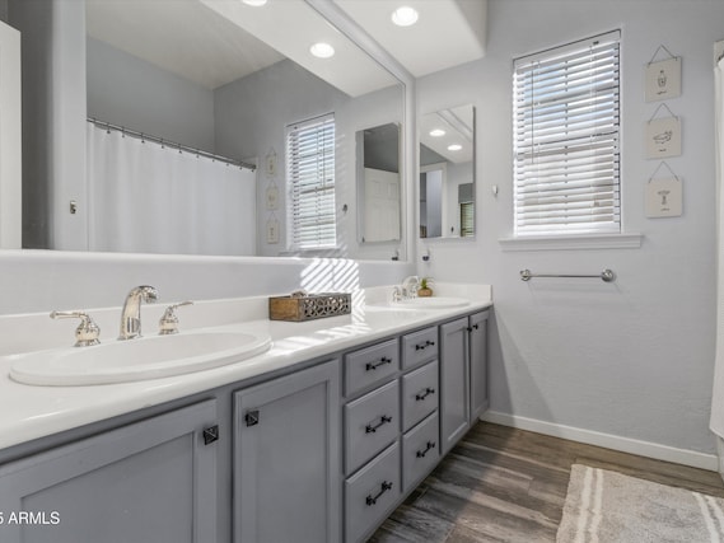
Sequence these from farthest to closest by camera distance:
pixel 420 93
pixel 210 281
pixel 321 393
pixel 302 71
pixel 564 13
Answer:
pixel 420 93, pixel 564 13, pixel 302 71, pixel 210 281, pixel 321 393

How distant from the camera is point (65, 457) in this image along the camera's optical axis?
2.00 feet

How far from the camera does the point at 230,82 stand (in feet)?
4.90

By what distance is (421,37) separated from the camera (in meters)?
2.30

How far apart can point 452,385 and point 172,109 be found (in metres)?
1.68

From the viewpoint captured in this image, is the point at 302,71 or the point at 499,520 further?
the point at 302,71

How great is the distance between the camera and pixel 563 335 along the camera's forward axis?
7.28ft

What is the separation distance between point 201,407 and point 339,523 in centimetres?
67

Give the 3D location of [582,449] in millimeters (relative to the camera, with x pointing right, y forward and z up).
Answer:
(1209, 2093, -978)

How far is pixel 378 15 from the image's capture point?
2141mm

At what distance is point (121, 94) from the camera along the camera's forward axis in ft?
3.97

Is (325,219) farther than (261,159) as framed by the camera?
Yes

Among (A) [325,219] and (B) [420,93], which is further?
(B) [420,93]

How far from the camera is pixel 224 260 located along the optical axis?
1.49 m

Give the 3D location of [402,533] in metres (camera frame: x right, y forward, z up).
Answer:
(0.16, 1.47, -0.99)

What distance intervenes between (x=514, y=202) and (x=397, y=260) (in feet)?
2.69

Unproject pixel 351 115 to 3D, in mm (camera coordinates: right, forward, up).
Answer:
(-56, 2222, 893)

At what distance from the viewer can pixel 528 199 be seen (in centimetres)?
233

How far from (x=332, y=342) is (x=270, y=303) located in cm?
60

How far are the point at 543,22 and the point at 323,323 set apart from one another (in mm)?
2196

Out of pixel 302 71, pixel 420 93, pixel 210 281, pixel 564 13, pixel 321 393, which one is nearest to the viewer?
pixel 321 393

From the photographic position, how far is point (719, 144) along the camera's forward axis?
1.70 metres

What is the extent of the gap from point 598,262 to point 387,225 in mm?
1241
